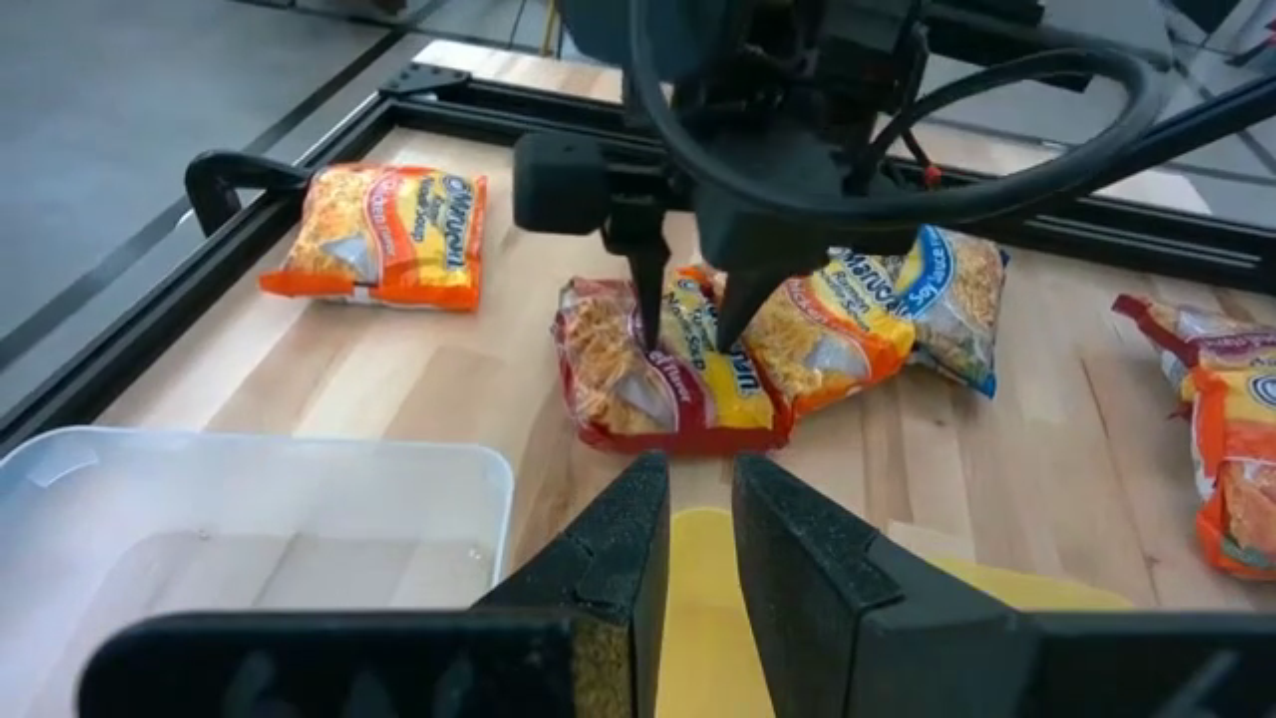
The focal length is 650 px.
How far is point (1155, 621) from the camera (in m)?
0.036
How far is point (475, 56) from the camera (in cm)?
63.0
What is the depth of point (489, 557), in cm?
29.4
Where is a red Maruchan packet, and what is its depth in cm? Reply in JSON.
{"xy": [1199, 338], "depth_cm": 37.7}
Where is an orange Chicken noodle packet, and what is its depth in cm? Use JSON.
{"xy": [1233, 405], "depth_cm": 33.6}
